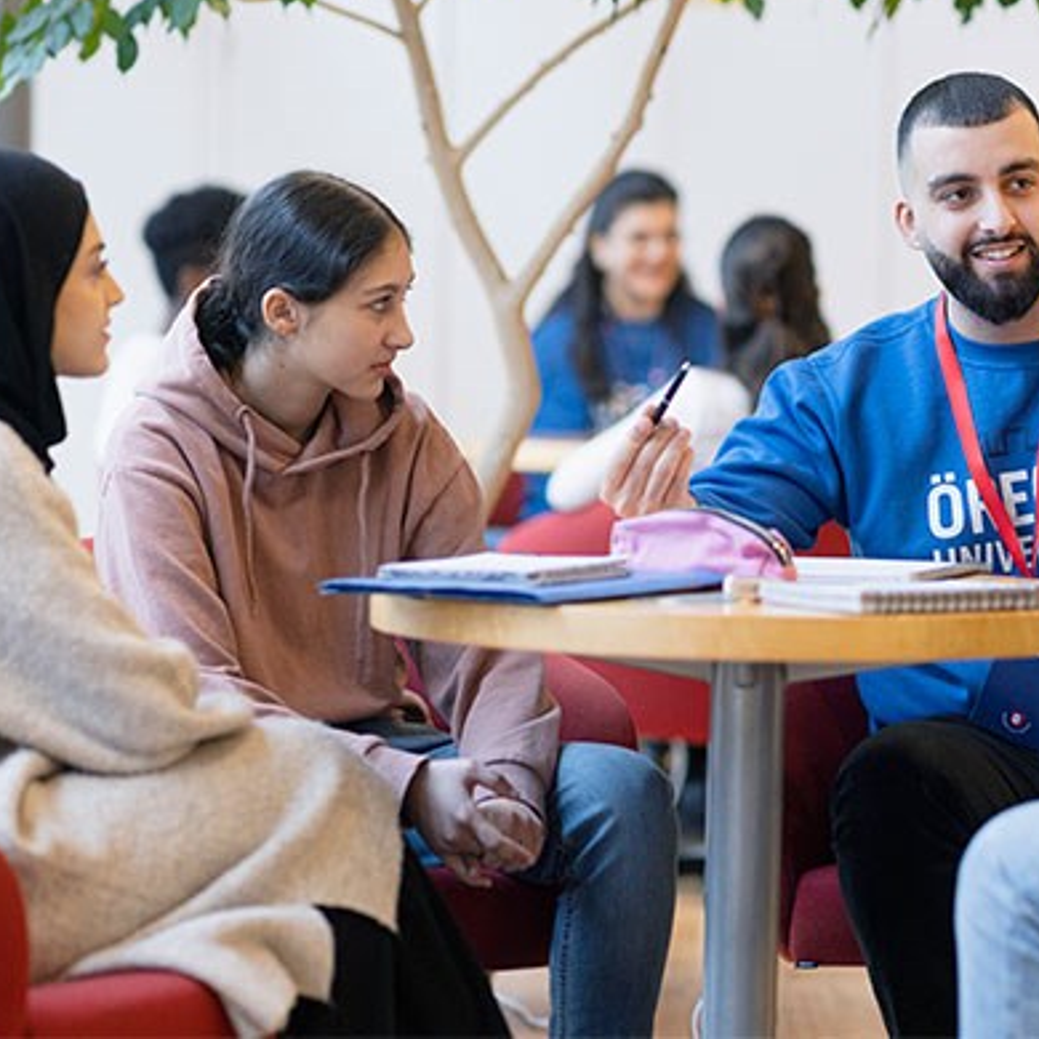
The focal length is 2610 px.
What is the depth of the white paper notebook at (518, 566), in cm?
256.8
